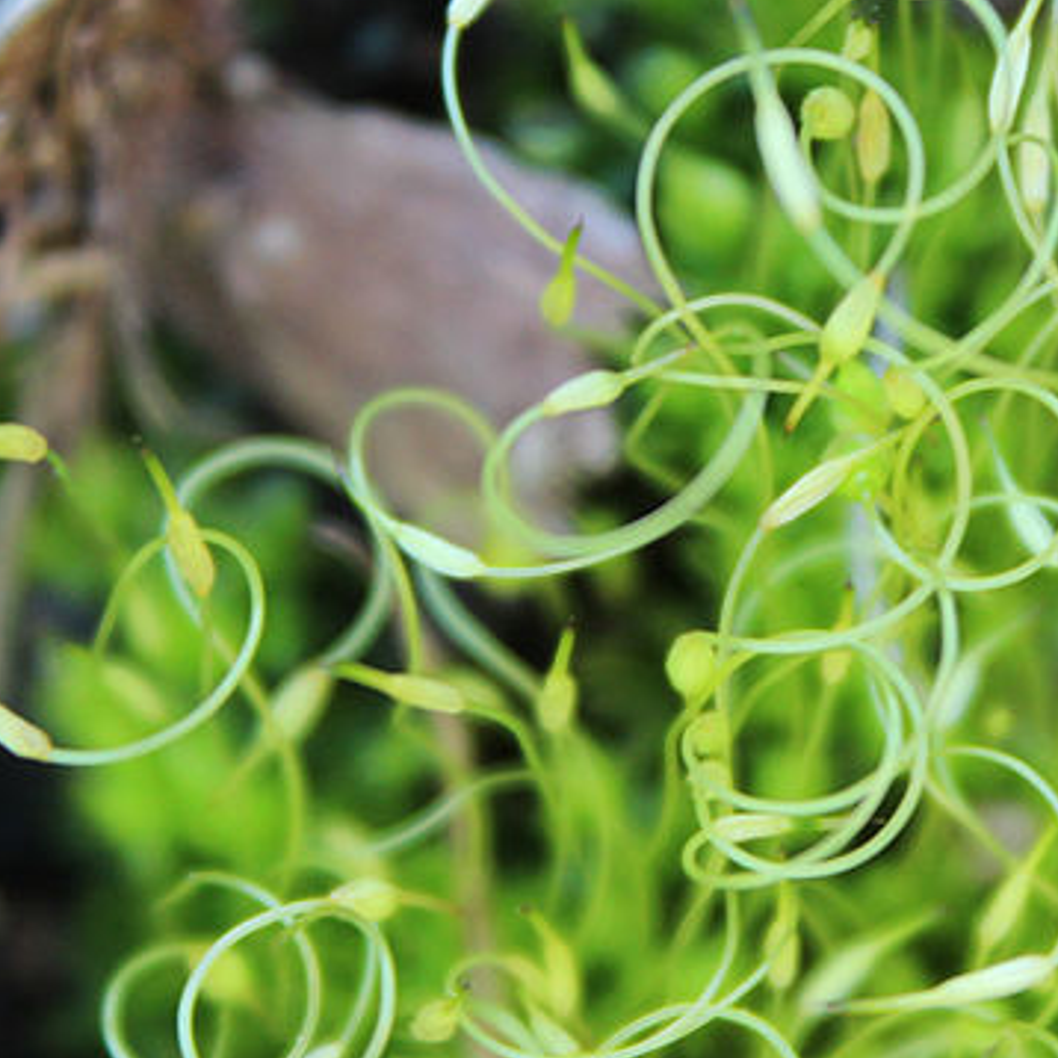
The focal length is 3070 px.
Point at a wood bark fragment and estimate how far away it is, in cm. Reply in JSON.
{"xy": [376, 279], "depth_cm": 8.3}
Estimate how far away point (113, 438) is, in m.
0.09
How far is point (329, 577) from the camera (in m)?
0.09
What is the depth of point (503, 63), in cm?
8.7
